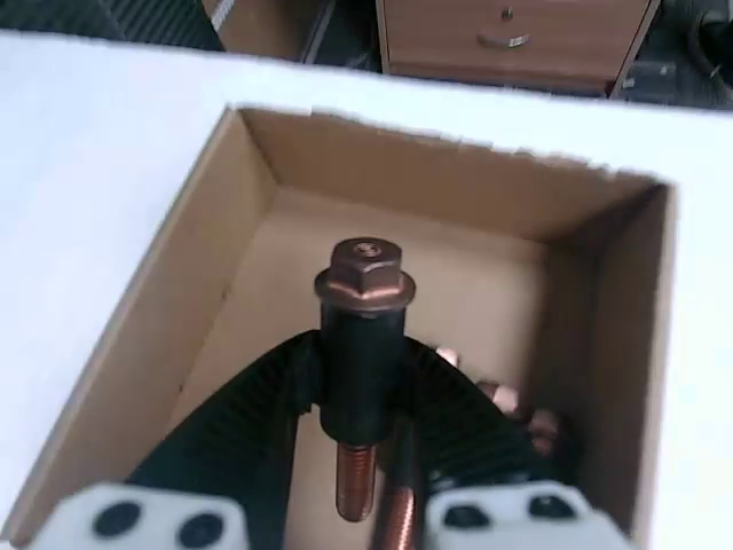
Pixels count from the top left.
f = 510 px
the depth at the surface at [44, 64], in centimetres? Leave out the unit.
31.6
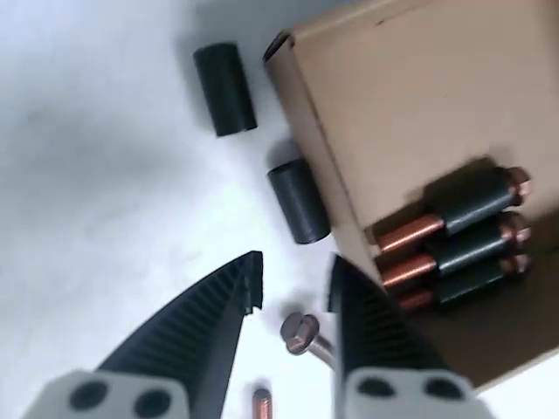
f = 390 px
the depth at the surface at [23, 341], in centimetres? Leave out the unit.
16.4
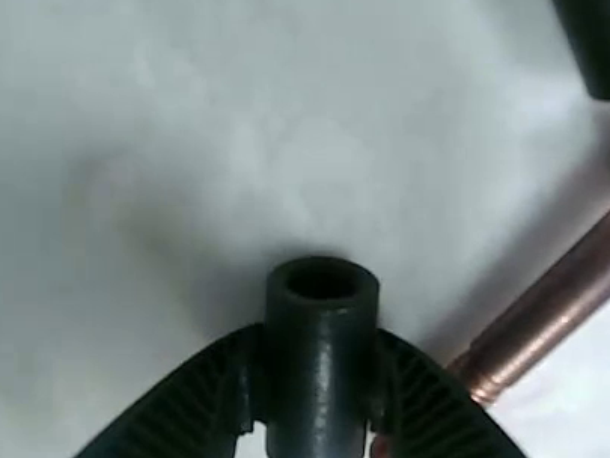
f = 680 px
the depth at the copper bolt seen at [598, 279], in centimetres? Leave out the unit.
12.5
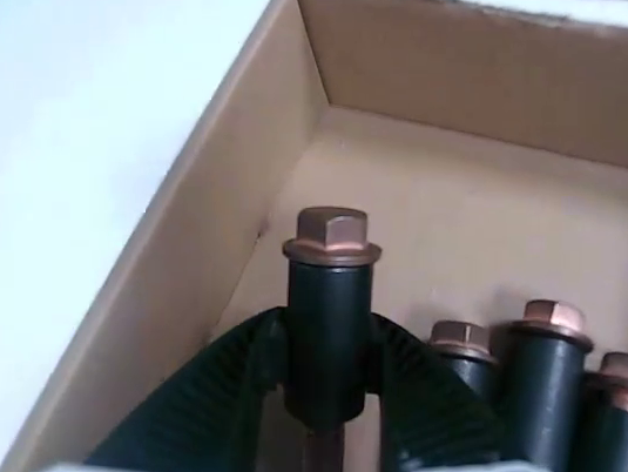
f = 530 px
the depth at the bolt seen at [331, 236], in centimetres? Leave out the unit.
12.1
